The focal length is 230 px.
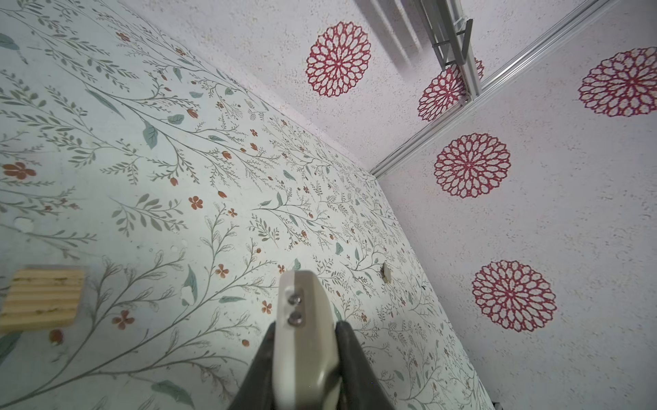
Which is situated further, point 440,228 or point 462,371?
point 440,228

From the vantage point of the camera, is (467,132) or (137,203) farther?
(467,132)

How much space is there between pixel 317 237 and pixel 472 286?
1.916ft

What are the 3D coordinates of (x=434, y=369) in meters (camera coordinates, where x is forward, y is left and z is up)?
(0.449, -0.247, -0.306)

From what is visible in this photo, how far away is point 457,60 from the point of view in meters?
0.509

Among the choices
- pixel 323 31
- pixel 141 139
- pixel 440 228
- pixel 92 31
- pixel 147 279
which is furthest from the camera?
pixel 440 228

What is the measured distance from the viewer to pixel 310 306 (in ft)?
0.266

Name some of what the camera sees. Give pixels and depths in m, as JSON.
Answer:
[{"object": "ribbed wooden block", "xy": [43, 298], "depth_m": 0.135}, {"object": "remote control", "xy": [301, 366], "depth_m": 0.062}]

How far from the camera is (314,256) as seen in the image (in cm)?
36.5

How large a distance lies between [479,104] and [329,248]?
0.748 m

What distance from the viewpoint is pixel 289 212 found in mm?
379

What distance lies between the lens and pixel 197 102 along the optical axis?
36.0 cm

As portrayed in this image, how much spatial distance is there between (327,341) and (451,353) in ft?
2.140

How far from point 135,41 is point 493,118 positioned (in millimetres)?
941

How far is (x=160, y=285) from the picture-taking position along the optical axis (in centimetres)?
19.4

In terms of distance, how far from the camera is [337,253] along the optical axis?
16.56 inches

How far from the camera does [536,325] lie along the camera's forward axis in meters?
0.580

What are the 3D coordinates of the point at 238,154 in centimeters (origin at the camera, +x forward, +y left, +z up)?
(36.6, 11.2, 7.2)
